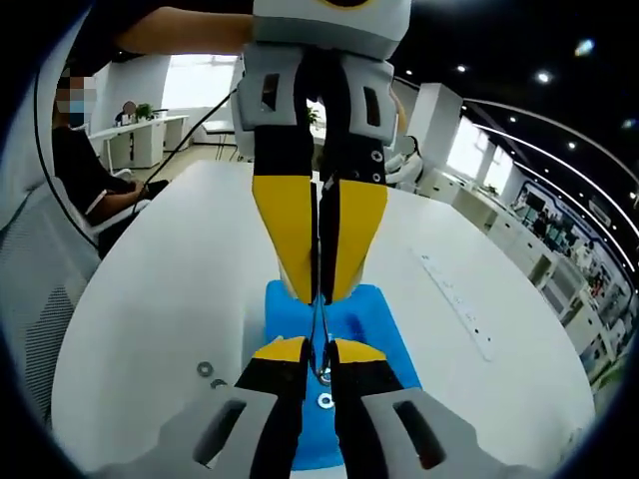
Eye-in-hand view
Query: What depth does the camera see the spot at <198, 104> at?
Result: The depth is 3.139 metres.
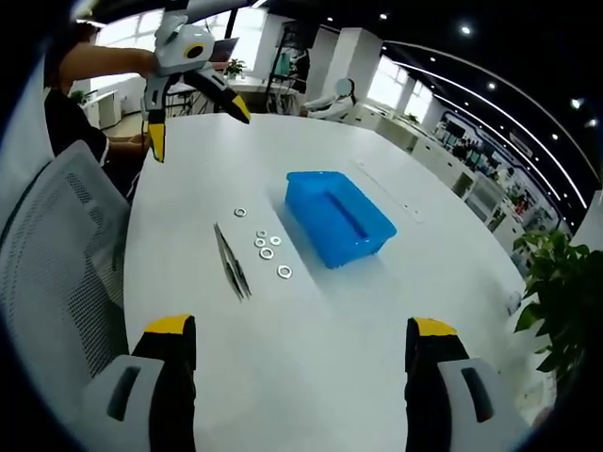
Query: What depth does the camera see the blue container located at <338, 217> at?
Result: The depth is 0.352 metres.
